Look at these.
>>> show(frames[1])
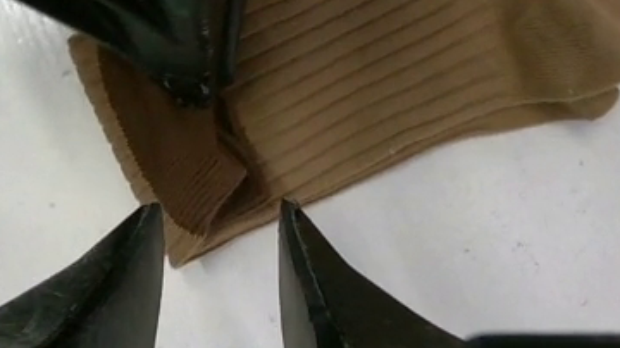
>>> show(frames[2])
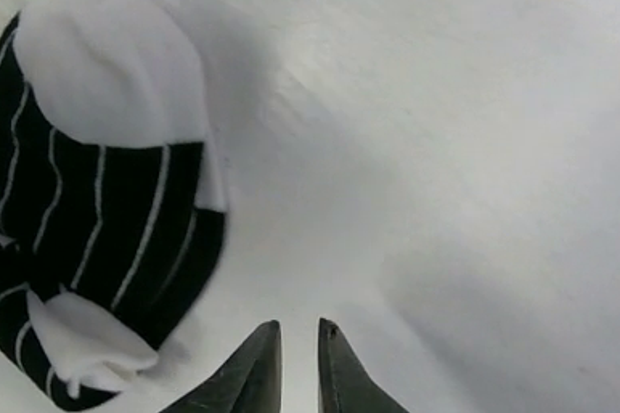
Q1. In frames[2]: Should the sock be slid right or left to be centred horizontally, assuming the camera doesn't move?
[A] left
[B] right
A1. B

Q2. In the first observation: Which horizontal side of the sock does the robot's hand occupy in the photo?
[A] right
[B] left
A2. B

